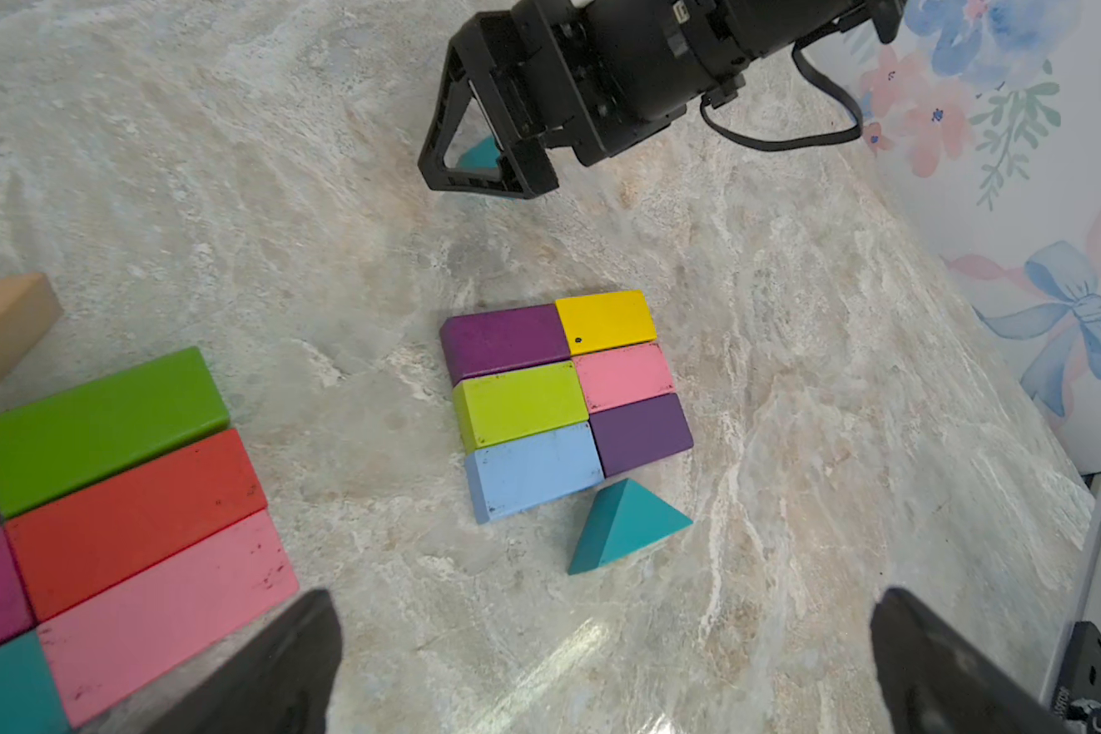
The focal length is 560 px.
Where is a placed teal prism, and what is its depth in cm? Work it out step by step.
Position in the image: (623, 523)
Opposite edges: (603, 488), (633, 553)
Span in the image = sqrt((633 - 603)^2 + (553 - 488)^2) = 72 px
Physical span: about 3.1 cm
Depth = focal length * physical span / span in the image = 560 * 3.1 / 72 = 24.1 cm
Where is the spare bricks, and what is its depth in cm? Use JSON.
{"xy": [132, 519], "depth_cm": 17.6}
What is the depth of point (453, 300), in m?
0.283
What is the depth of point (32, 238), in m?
0.204
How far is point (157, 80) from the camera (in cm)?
25.1
